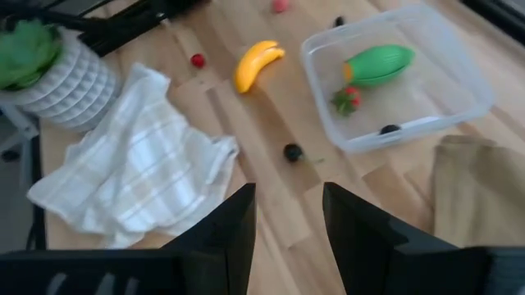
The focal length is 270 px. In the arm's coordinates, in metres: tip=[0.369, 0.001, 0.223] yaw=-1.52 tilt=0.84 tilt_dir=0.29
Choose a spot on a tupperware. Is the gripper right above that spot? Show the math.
Tupperware: pixel (459, 82)
Going straight down, the gripper lands at: (327, 245)
Offset right in the image ≈ 0.191 m
Offset up in the image ≈ 0.198 m
Image right, in the arm's axes = (cos(yaw), sin(yaw)) = (cos(-1.52), sin(-1.52)) = (0.051, -0.999)
Image up, in the arm's axes = (-sin(yaw), cos(yaw)) = (0.999, 0.051)
Move = offset right × image right + offset up × image up = 0.191 × (0.051, -0.999) + 0.198 × (0.999, 0.051) = (0.208, -0.181) m
Goal = tip + move = (0.369, 0.001) + (0.208, -0.181) = (0.577, -0.180) m
Length of the move = √(0.208² + (-0.181)²) = 0.276 m
Lined up (within 0.02 m)? 0.276 ≥ 0.02, so no
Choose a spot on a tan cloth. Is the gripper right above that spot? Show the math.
Tan cloth: pixel (481, 192)
Going straight down, the gripper lands at: (327, 245)
Offset right in the image ≈ 0.171 m
Offset up in the image ≈ 0.048 m
Image right, in the arm's axes = (cos(yaw), sin(yaw)) = (cos(-1.52), sin(-1.52)) = (0.051, -0.999)
Image up, in the arm's axes = (-sin(yaw), cos(yaw)) = (0.999, 0.051)
Move = offset right × image right + offset up × image up = 0.171 × (0.051, -0.999) + 0.048 × (0.999, 0.051) = (0.057, -0.168) m
Goal = tip + move = (0.369, 0.001) + (0.057, -0.168) = (0.426, -0.167) m
Length of the move = √(0.057² + (-0.168)²) = 0.177 m
Lined up (within 0.02 m)? 0.177 ≥ 0.02, so no
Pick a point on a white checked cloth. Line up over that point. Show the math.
White checked cloth: pixel (140, 164)
Going straight down, the gripper lands at: (327, 245)
Offset right in the image ≈ -0.222 m
Offset up in the image ≈ 0.096 m
Image right, in the arm's axes = (cos(yaw), sin(yaw)) = (cos(-1.52), sin(-1.52)) = (0.051, -0.999)
Image up, in the arm's axes = (-sin(yaw), cos(yaw)) = (0.999, 0.051)
Move = offset right × image right + offset up × image up = -0.222 × (0.051, -0.999) + 0.096 × (0.999, 0.051) = (0.085, 0.227) m
Goal = tip + move = (0.369, 0.001) + (0.085, 0.227) = (0.454, 0.228) m
Length of the move = √(0.085² + 0.227²) = 0.242 m
Lined up before the move (within 0.02 m)? 0.242 ≥ 0.02, so no
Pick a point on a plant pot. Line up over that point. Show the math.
Plant pot: pixel (70, 82)
Going straight down, the gripper lands at: (327, 245)
Offset right in the image ≈ -0.334 m
Offset up in the image ≈ 0.215 m
Image right, in the arm's axes = (cos(yaw), sin(yaw)) = (cos(-1.52), sin(-1.52)) = (0.051, -0.999)
Image up, in the arm's axes = (-sin(yaw), cos(yaw)) = (0.999, 0.051)
Move = offset right × image right + offset up × image up = -0.334 × (0.051, -0.999) + 0.215 × (0.999, 0.051) = (0.198, 0.345) m
Goal = tip + move = (0.369, 0.001) + (0.198, 0.345) = (0.567, 0.346) m
Length of the move = √(0.198² + 0.345²) = 0.398 m
Lined up before the move (within 0.02 m)? 0.398 ≥ 0.02, so no
